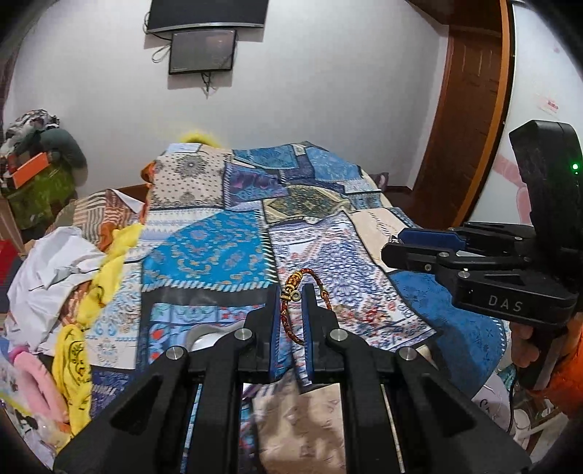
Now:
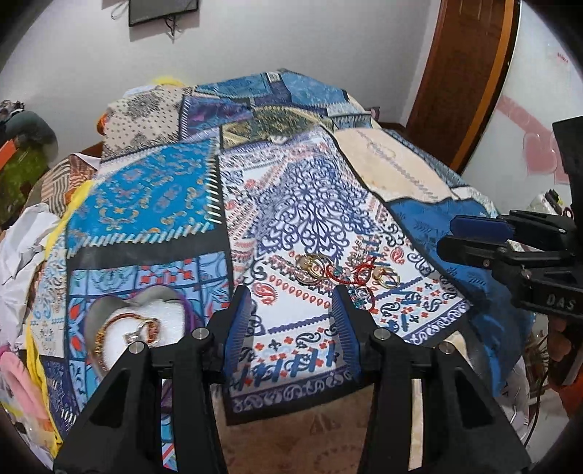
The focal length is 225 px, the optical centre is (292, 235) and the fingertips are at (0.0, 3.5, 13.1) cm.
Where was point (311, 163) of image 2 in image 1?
[339, 246]
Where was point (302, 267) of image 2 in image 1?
[337, 312]
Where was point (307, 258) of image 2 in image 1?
[339, 307]
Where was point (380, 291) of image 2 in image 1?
[381, 325]
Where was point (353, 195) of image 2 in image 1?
[366, 269]
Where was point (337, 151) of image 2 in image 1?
[355, 234]
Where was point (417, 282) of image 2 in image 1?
[402, 321]
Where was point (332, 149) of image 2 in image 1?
[352, 234]
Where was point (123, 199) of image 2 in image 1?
[195, 254]
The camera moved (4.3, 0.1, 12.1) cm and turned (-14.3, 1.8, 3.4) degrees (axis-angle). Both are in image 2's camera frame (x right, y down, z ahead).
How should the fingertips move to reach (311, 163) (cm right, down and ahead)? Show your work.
Match in image 1: (339, 246)
Lens distortion: too large to triangulate
Depth by eye ≈ 23.1 cm
Right of the camera ≈ 2.1 cm
Down from the camera ≈ -7.6 cm
From the fingertips = (right, down, depth) − fingertips = (2.1, -7.6, 23.1) − (0.0, 3.5, 13.1) = (2.1, -11.1, 10.0) cm
Between the fingers? no
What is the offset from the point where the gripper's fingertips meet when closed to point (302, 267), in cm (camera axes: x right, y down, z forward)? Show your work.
Match in image 1: (337, 312)
Lens distortion: too large to triangulate
Depth by eye ≈ 15.9 cm
Right of the camera = (x − centre x) × depth ÷ focal length = (302 − 292) × 15.9 ÷ 225 = 0.7 cm
Down from the camera = (y − centre y) × depth ÷ focal length = (267 − 235) × 15.9 ÷ 225 = 2.3 cm
From the fingertips = (right, down, depth) − fingertips = (0.7, 2.3, 15.9) − (0.0, 3.5, 13.1) = (0.7, -1.2, 2.8) cm
Between the fingers? no
